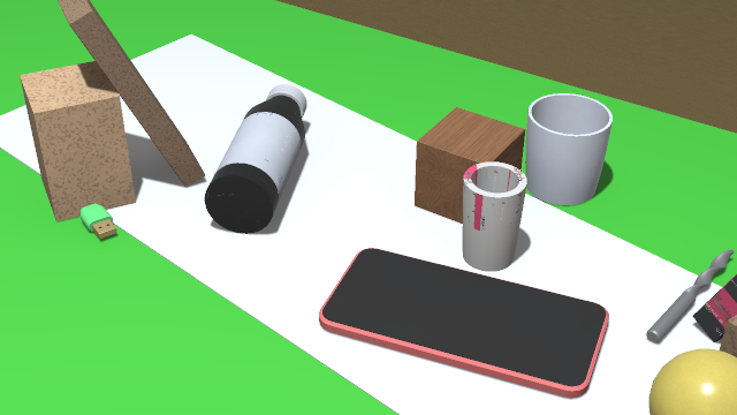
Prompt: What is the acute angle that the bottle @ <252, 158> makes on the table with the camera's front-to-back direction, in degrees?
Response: 10

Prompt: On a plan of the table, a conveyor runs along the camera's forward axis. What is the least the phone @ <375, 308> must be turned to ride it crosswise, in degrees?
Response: 22

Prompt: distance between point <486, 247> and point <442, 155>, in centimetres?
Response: 7.1

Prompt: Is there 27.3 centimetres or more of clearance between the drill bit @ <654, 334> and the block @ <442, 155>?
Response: no

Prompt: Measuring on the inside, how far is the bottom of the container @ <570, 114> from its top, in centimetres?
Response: 5.1

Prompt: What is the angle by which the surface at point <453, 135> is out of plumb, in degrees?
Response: 90

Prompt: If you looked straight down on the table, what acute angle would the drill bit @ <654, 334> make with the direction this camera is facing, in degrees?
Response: 40

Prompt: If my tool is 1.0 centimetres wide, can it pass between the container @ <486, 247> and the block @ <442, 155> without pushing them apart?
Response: no

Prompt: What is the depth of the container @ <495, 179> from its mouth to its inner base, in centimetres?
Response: 5.6

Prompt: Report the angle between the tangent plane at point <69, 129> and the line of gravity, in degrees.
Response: 0

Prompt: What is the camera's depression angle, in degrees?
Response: 36

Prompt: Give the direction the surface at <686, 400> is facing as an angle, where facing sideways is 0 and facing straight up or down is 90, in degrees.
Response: 40

